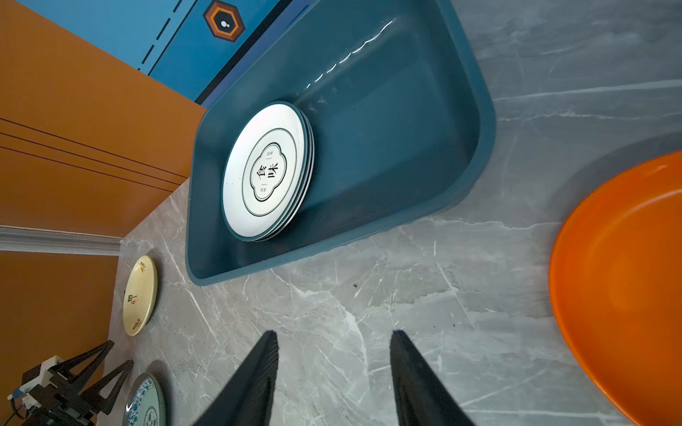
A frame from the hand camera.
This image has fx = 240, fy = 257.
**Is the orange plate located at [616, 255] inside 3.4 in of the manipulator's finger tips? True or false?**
false

